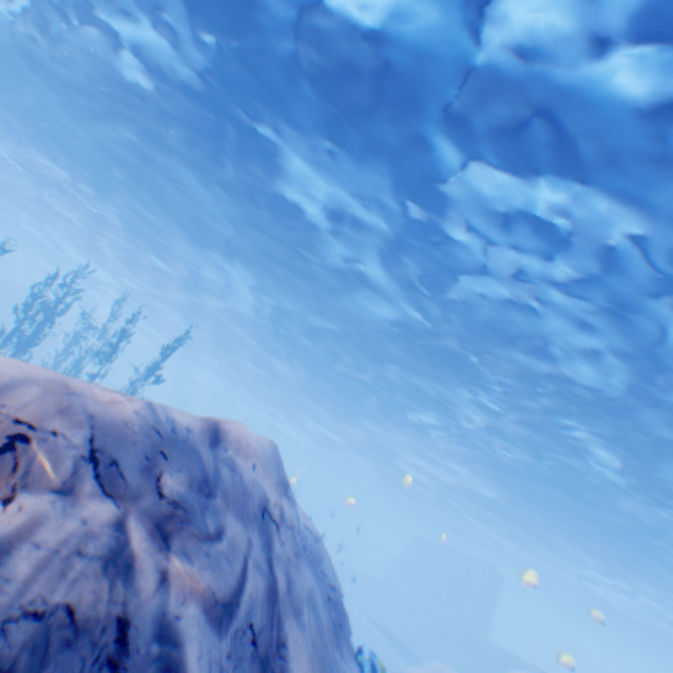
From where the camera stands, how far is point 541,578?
4880 cm

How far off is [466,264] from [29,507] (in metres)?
12.8

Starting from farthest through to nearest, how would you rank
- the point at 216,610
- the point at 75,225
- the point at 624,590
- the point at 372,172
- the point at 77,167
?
the point at 624,590 → the point at 75,225 → the point at 77,167 → the point at 372,172 → the point at 216,610

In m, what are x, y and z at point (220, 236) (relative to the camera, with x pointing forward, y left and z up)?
(21.41, 4.59, 3.95)

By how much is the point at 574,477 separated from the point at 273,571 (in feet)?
72.5

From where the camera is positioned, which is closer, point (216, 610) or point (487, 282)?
point (216, 610)

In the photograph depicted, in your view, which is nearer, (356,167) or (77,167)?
(356,167)

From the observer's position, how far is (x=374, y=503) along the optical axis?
2611 inches

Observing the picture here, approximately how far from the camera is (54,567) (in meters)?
3.11

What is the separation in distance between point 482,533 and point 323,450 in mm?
14919

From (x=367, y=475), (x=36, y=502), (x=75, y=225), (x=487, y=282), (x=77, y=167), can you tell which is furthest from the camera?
(x=367, y=475)

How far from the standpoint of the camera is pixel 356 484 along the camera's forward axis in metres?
60.7

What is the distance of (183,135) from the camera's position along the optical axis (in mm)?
15978

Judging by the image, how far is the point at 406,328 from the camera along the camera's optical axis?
20.1 m

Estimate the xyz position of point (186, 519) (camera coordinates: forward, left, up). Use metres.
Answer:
(4.23, 1.12, -1.32)

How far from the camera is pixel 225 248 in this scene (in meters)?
22.3

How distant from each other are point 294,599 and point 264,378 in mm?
35384

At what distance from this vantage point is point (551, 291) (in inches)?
551

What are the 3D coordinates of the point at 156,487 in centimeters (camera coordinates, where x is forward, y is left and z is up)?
(429, 138, -112)

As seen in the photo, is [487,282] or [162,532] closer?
[162,532]

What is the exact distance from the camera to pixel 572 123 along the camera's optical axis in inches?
373

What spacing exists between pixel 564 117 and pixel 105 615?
31.2 feet

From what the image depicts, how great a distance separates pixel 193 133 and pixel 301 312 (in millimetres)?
10209
